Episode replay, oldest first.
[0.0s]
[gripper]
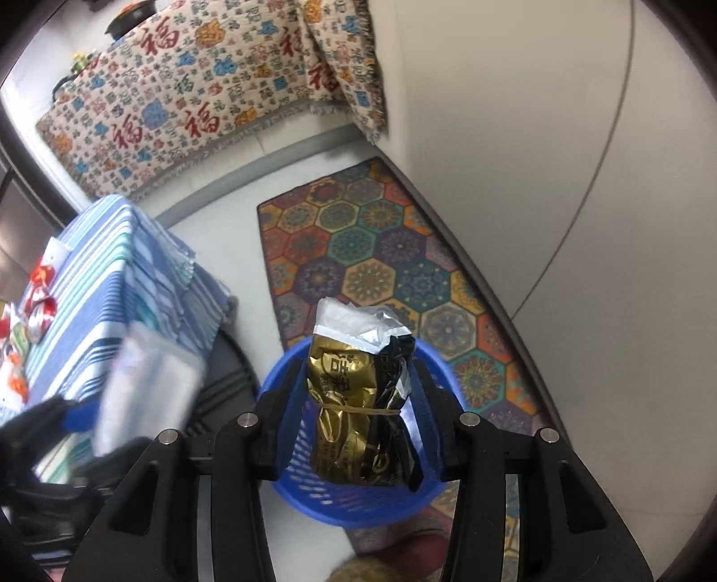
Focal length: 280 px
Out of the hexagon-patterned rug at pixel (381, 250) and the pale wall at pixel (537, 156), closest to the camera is the pale wall.
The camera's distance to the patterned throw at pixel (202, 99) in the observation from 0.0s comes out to 57 centimetres.
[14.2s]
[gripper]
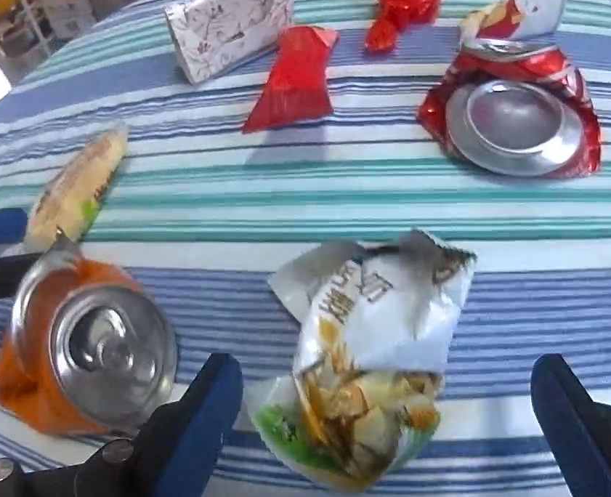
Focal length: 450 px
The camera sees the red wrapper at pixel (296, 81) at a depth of 19 centimetres.
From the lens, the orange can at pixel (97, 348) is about 14 centimetres away.
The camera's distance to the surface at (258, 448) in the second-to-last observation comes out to 7 centimetres.
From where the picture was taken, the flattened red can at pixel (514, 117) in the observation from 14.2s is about 17 centimetres away.
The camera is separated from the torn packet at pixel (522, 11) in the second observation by 21 centimetres.
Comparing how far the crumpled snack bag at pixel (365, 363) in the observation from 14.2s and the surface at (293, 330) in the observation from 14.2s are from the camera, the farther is the surface at (293, 330) in the observation from 14.2s.
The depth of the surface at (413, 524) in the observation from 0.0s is 39 centimetres.
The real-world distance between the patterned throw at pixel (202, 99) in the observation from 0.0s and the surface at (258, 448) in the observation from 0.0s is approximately 90 centimetres.
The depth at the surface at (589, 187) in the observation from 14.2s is 17 centimetres.
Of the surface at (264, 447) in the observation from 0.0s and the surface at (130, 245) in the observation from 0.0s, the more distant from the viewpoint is the surface at (130, 245) in the observation from 0.0s.
